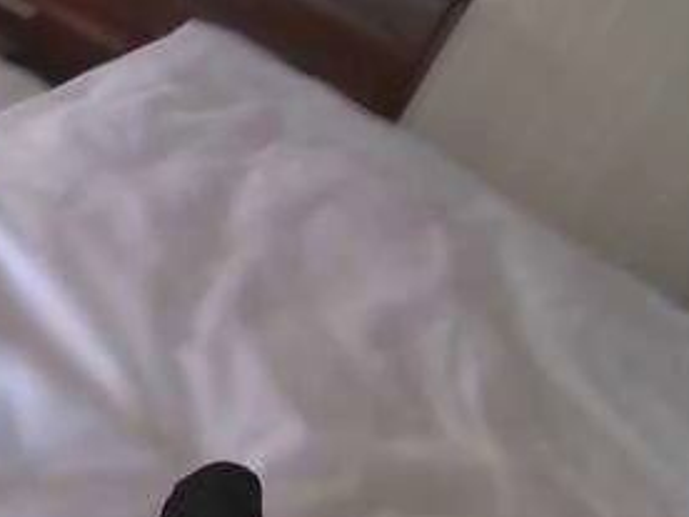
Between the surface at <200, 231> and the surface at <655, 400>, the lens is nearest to the surface at <200, 231>.
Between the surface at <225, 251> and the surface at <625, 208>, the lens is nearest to the surface at <225, 251>.
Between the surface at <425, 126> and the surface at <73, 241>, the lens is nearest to the surface at <73, 241>.
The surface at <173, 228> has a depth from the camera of 69.7 cm.
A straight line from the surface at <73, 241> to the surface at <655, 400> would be 63.5 cm long.
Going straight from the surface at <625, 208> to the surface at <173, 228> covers 319.8 cm.
